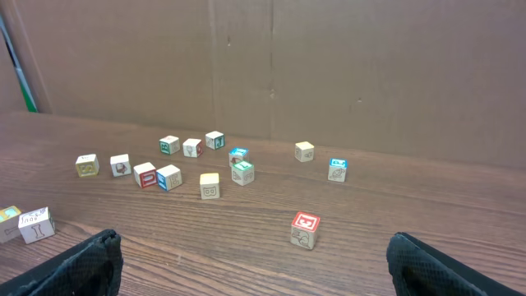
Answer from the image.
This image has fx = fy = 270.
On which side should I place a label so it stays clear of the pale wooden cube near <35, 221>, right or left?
right
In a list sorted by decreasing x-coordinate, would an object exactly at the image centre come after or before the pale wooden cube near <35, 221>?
before
